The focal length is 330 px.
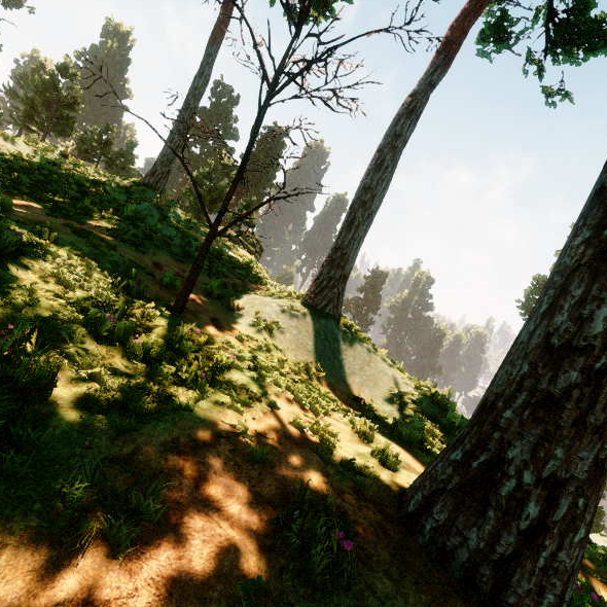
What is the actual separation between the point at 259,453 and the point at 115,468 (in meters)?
1.40

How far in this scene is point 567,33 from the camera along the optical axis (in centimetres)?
1087

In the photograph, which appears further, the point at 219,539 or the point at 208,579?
the point at 219,539

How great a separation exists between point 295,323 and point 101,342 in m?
4.42

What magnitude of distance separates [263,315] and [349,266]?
2668mm

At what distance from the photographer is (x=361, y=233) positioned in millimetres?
8789

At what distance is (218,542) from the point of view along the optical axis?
2574 millimetres

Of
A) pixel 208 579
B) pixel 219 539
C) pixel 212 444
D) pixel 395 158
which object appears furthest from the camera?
pixel 395 158

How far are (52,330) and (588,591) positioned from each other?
6.79 m

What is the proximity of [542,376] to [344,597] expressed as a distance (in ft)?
8.17

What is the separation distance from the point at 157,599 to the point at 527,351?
358 centimetres

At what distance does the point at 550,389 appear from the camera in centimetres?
295

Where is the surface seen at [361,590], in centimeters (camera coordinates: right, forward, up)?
(45, 258, -221)

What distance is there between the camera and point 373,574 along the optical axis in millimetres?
2745

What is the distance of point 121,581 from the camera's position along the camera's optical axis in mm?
2094

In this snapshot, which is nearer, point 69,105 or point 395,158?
point 395,158

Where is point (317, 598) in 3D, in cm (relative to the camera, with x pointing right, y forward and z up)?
(10, 241, -212)

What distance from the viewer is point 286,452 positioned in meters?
4.00

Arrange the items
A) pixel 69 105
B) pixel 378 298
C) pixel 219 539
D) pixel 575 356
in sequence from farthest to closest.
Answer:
pixel 378 298, pixel 69 105, pixel 575 356, pixel 219 539

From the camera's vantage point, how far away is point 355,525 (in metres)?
3.20

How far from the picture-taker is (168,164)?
16147 mm

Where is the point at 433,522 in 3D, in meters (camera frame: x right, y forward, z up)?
(1.24, 3.16, -2.08)

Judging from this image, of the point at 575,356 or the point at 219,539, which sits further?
the point at 575,356
